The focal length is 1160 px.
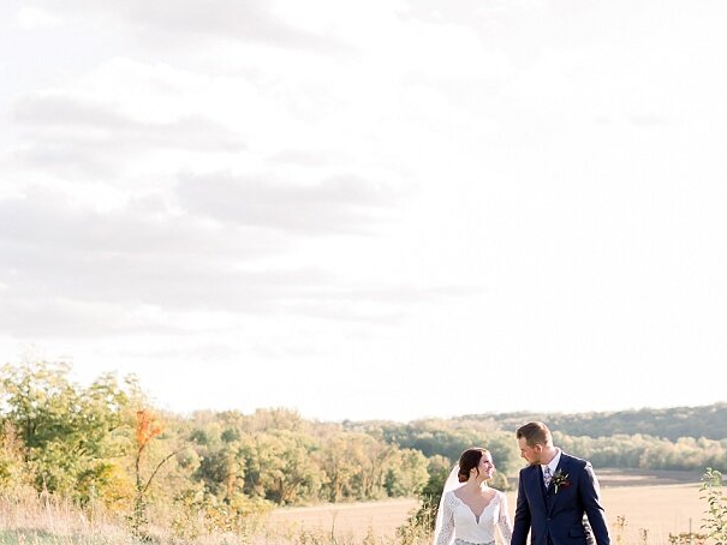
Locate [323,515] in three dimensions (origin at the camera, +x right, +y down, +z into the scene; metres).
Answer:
(-1.10, 6.85, 32.44)

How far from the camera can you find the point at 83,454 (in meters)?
38.3

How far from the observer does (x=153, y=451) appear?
42098 millimetres

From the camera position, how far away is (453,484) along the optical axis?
34.9 ft

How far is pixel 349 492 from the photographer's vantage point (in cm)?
5344

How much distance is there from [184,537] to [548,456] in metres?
13.0

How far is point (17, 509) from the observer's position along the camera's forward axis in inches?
847

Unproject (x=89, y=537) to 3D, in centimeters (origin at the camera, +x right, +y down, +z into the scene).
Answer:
(-431, 423, 1878)

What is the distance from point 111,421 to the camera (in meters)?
38.5

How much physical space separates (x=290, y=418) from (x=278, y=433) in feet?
24.5

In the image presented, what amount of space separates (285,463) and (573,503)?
145 feet

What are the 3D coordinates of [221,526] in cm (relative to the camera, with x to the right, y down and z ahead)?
(-268, 488, 2229)

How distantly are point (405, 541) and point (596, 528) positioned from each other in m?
10.4

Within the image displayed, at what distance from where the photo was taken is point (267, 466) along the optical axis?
52.2m

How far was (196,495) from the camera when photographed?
75.8 ft

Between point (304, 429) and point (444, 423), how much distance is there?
10331 millimetres

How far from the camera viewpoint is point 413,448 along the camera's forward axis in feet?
167
